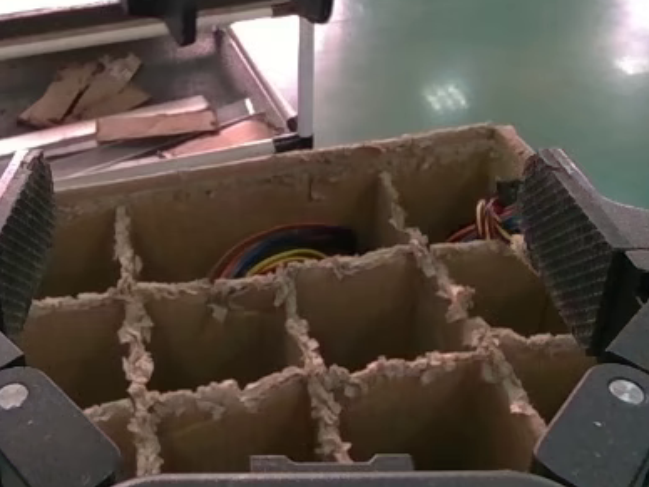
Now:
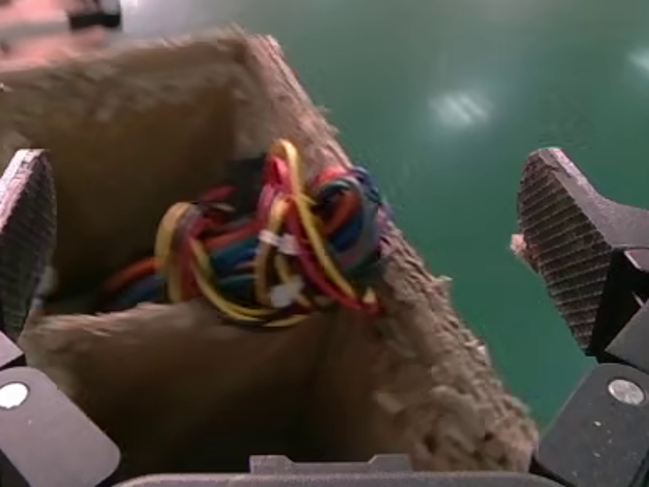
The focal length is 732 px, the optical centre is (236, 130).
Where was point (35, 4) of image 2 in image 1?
[238, 132]
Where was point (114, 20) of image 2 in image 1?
[308, 142]
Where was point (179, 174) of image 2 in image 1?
[455, 200]
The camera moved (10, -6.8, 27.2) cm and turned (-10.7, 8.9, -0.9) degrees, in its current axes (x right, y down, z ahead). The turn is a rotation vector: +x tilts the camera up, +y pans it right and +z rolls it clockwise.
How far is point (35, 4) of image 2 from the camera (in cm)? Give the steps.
Match in image 1: (238, 132)
Lens distortion: small
With the camera's turn undone = (238, 132) rotated by (10.7, -8.9, 0.9) degrees = (123, -8)
Shift in x = 123 - 35 = 88 px
Pixels from centre = 123 - 236 = -113 px
Depth = (focal length * move right - pixels from centre * move ahead) / shift = (732 * 10 - (-113) * 27.2) / 88 = (7320 - (-3073.6)) / 88 = 10393.6 / 88 = 118.1 cm
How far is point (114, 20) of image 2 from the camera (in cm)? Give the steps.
Match in image 1: (308, 142)
Lens distortion: small
With the camera's turn undone = (308, 142) rotated by (10.7, -8.9, 0.9) degrees = (195, 4)
Shift in x = 195 - 114 = 81 px
Pixels from centre = 195 - 236 = -41 px
Depth = (focal length * move right - pixels from centre * move ahead) / shift = (732 * 10 - (-41) * 27.2) / 81 = (7320 - (-1115.2)) / 81 = 8435.2 / 81 = 104.1 cm
